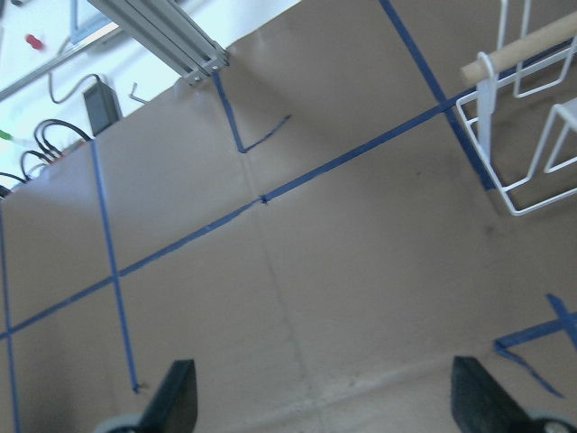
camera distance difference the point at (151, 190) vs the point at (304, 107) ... 105 mm
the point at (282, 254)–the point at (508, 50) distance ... 327 mm
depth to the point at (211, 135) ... 611 mm
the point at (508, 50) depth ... 259 mm
